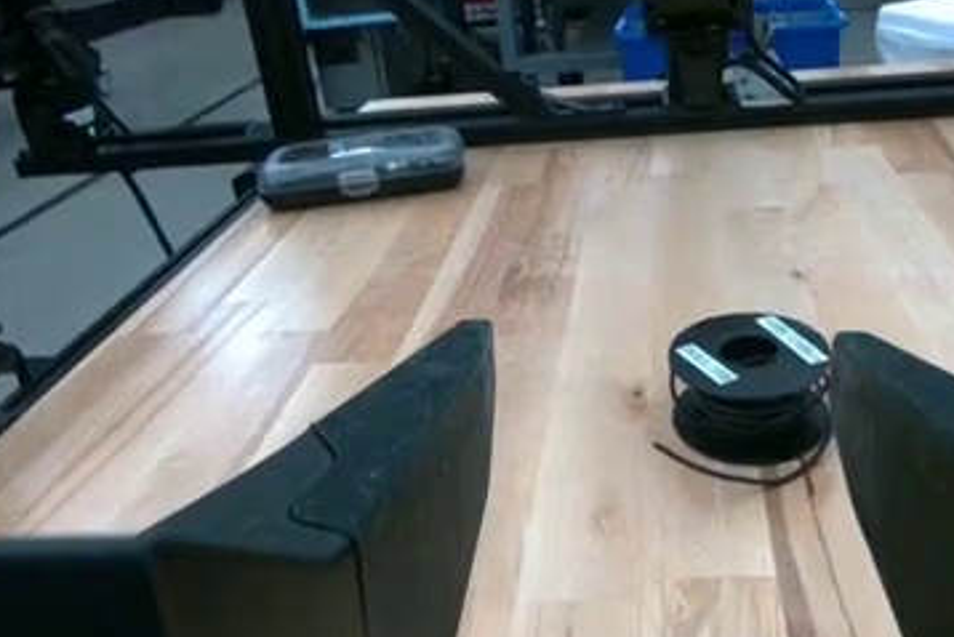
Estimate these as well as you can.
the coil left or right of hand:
right
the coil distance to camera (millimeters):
335
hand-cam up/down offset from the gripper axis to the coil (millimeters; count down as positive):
+127
